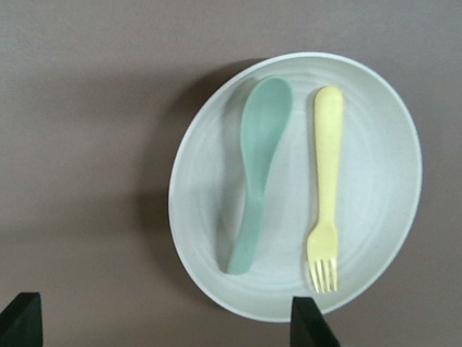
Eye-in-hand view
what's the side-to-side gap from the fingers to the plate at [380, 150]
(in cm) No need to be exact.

16 centimetres to the right

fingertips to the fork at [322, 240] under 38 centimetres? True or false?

true

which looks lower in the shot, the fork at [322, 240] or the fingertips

the fingertips

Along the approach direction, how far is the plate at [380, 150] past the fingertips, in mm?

176 millimetres

